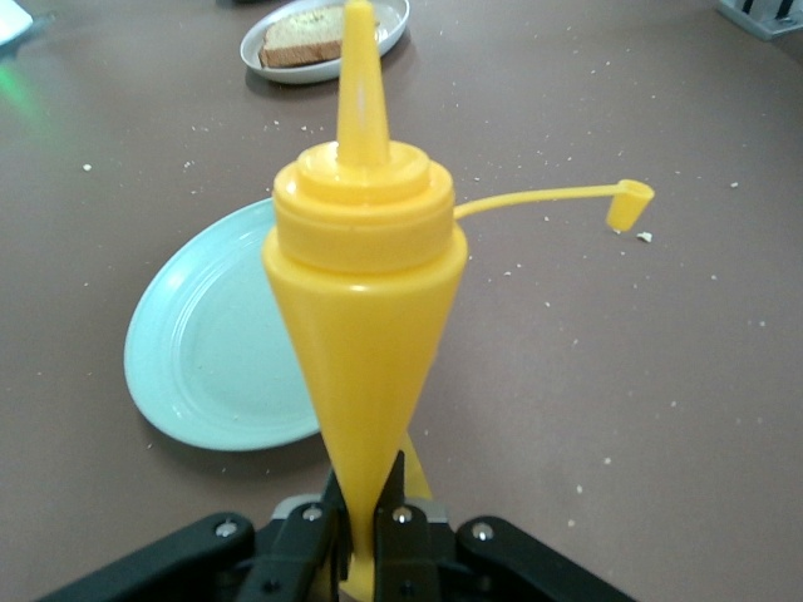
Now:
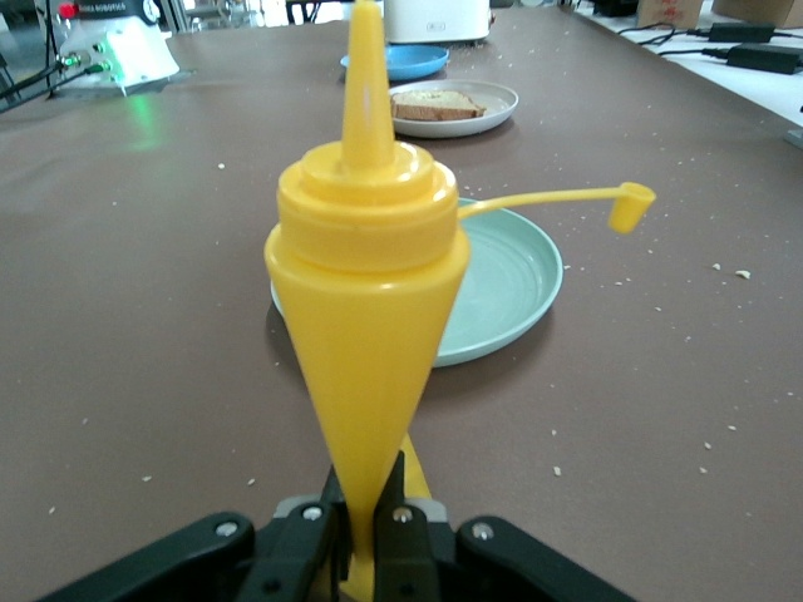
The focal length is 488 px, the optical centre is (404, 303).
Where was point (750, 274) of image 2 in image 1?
[652, 235]
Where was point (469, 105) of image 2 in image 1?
hidden
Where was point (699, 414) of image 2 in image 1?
[576, 448]
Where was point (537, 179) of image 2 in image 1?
[431, 127]
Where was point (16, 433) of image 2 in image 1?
out of view
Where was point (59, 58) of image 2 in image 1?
out of view
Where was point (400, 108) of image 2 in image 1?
[271, 54]
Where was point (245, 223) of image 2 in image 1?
[115, 251]
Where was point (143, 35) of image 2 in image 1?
out of view
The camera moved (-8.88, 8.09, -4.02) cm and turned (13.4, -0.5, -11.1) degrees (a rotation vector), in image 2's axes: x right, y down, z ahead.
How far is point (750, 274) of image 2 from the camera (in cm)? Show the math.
In image 1: (652, 235)
Lens distortion: small
Without the rotation = (652, 235) rotated by (-13.4, 0.5, 11.1) degrees = (656, 399)
Disparity in y = 399 − 274 = 125 px
Pixels from centre = 399 − 303 = 96 px
Depth = (focal length × move down − pixels from centre × move ahead) ÷ disparity = (488 × 8.09 − 96 × (-4.02)) ÷ 125 = (3947.92 − (-385.92)) ÷ 125 = 4333.84 ÷ 125 = 34.7 cm
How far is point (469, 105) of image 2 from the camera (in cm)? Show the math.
In image 1: hidden, so can't triangulate
Depth ≈ 61.7 cm
